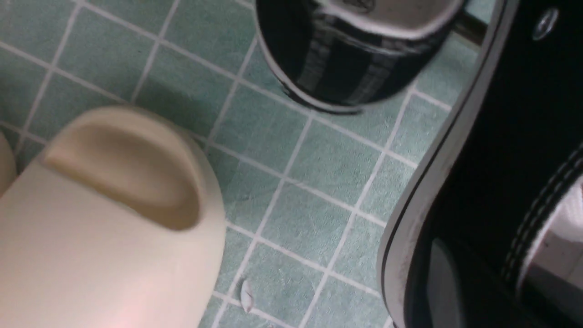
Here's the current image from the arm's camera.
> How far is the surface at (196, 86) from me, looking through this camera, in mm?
240 mm
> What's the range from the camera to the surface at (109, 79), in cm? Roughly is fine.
24 cm
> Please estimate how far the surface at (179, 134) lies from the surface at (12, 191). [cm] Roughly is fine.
8 cm
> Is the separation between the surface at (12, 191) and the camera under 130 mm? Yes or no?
no
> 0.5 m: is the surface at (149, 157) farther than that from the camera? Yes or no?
no
